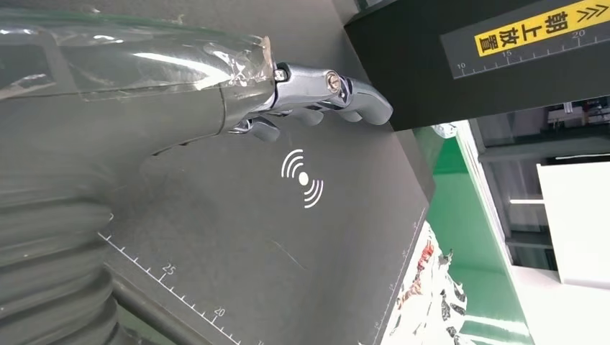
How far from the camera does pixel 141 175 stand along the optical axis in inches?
6.65

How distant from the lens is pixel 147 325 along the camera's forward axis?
171 mm

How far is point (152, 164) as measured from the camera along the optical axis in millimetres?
174

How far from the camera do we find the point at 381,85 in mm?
342

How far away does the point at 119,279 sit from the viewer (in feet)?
0.520
